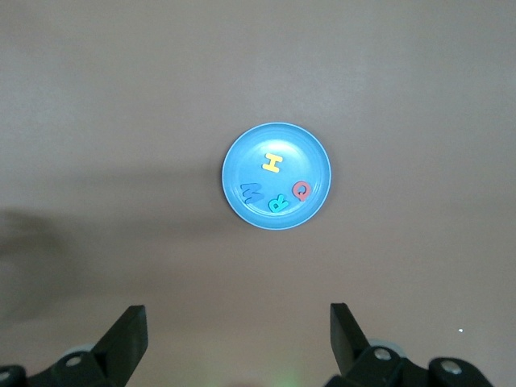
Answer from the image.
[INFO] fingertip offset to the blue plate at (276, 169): right 4.7 centimeters, up 5.7 centimeters, forward 42.5 centimeters
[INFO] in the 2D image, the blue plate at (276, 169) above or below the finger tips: above
